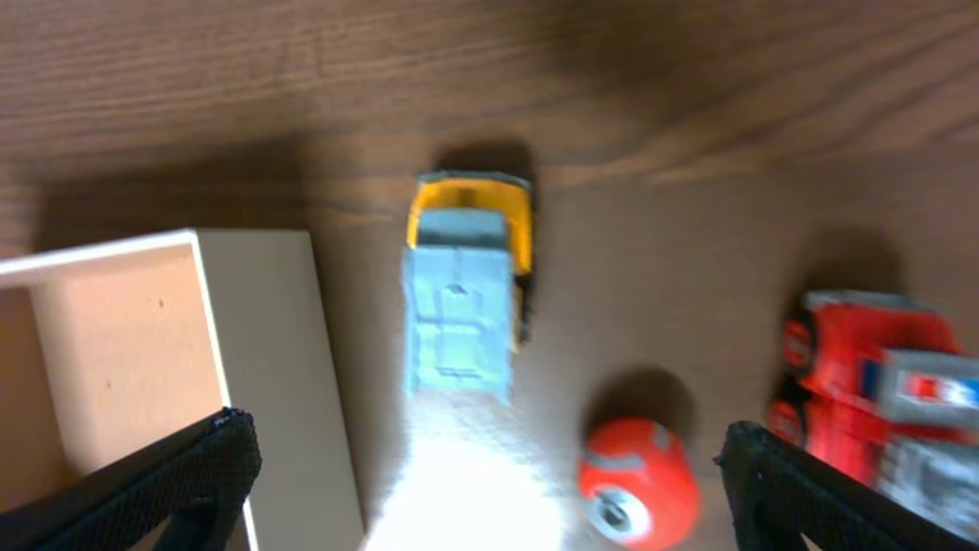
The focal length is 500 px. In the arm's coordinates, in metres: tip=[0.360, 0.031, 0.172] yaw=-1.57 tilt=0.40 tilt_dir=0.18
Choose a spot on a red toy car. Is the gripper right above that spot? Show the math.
Red toy car: at (878, 389)
Where the gripper would land: (507, 345)
Error right in the image ≈ 0.153 m
Error up in the image ≈ -0.015 m
Image right, in the arm's axes = (cos(yaw), sin(yaw)) = (cos(-1.57), sin(-1.57)) = (0.001, -1.000)
Image up, in the arm's axes = (-sin(yaw), cos(yaw)) = (1.000, 0.001)
Move = error right × image right + error up × image up = 0.153 × (0.001, -1.000) + (-0.015) × (1.000, 0.001) = (-0.015, -0.153) m
Goal = tip + move = (0.360, 0.031) + (-0.015, -0.153) = (0.345, -0.122) m
Length of the move = √((-0.015)² + (-0.153)²) = 0.154 m
Lined up (within 0.02 m)? 0.154 ≥ 0.02, so no
